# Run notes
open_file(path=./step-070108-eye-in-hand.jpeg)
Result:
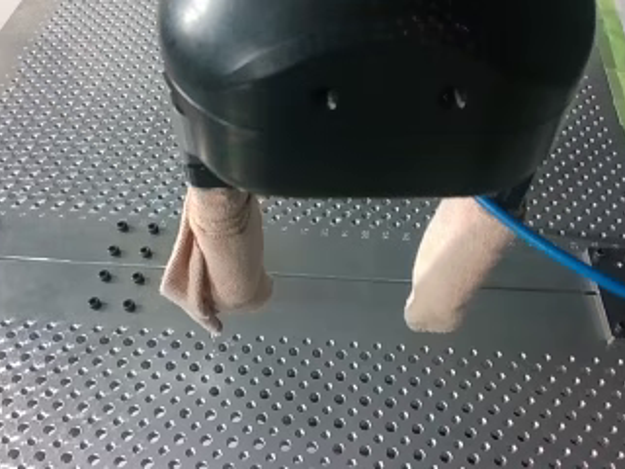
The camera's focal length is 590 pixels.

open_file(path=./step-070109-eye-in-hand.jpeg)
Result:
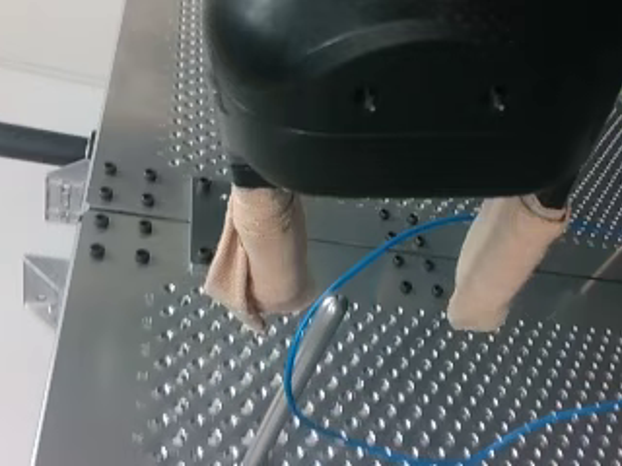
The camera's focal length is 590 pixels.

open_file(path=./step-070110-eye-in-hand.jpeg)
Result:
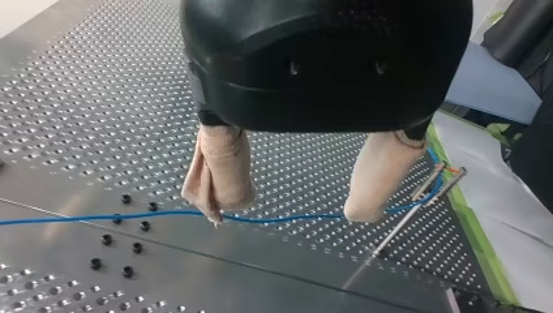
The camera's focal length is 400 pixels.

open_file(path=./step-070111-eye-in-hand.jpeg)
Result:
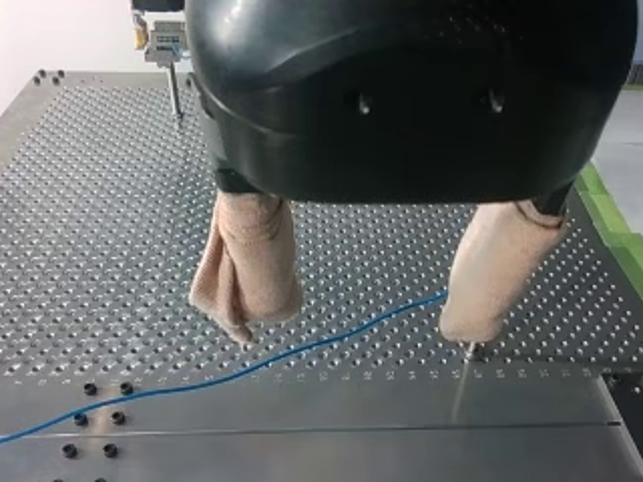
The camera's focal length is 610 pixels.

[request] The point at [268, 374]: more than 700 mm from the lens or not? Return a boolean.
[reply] false
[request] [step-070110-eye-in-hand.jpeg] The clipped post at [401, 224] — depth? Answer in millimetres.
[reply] That's 523 mm.
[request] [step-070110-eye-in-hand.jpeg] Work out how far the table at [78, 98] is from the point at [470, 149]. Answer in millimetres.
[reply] Straight line: 884 mm.
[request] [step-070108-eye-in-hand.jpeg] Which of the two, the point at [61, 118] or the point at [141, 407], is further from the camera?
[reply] Probably the point at [61, 118].
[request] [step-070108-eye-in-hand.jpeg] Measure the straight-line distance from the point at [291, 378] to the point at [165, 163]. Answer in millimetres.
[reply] About 293 mm.
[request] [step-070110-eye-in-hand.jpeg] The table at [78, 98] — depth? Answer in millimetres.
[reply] Maybe 552 mm.
